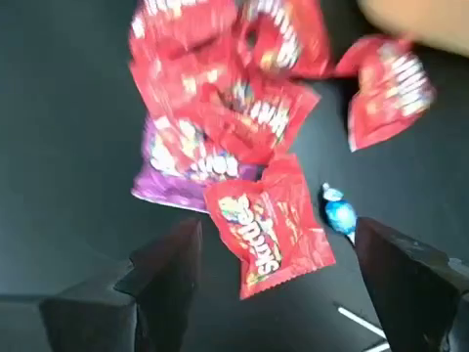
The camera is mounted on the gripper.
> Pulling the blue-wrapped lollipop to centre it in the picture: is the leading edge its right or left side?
Left
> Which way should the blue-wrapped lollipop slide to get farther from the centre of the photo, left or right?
Right
